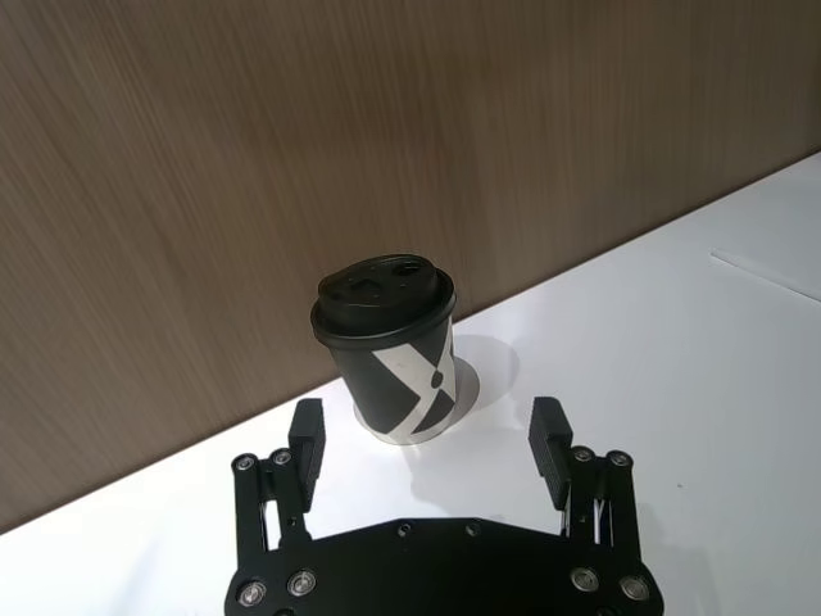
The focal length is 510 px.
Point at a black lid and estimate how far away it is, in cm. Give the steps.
Location: (380, 302)
Endpoints: (312, 316), (451, 288)
Size in the image = √((451 - 312)² + (316 - 288)²) = 142 px
True size ≈ 8.2 cm
Depth = focal length × true size / size in the image = 510 × 8.2 / 142 = 29.5 cm
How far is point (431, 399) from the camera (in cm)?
30.1
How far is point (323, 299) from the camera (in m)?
0.290
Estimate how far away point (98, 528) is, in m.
0.326
